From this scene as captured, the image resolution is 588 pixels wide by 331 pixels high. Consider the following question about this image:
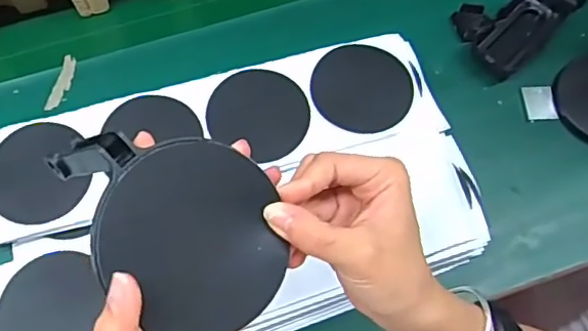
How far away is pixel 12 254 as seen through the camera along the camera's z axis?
505 millimetres

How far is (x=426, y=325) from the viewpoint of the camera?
0.33 meters

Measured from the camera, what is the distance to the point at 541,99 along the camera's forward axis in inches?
22.56

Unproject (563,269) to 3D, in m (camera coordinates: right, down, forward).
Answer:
(0.228, 0.086, 0.509)

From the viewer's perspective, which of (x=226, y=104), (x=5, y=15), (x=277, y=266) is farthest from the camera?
(x=5, y=15)

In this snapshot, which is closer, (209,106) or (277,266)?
(277,266)

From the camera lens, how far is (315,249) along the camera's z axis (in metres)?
0.29

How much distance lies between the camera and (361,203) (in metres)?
0.33

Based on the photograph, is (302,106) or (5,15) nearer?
(302,106)

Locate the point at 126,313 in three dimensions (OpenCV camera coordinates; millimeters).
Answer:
(-74, 65, 257)

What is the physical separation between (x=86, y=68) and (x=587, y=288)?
30.23 inches

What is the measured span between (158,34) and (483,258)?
40.8 cm

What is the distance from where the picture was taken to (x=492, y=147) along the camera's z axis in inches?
22.09

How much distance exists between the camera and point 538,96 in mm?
573

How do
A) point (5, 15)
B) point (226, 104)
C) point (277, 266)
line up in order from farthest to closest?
point (5, 15)
point (226, 104)
point (277, 266)

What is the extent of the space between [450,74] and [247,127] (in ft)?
0.70

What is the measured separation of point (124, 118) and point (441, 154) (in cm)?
29.0

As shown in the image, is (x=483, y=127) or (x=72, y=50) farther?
(x=72, y=50)

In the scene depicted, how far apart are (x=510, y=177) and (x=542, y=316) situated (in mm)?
513

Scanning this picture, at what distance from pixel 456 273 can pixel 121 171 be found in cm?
35.8

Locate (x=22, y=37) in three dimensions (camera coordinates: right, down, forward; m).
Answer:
(-0.302, -0.143, 0.618)

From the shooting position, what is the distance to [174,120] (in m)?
0.53

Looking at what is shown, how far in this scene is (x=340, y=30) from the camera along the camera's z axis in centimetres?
64.6
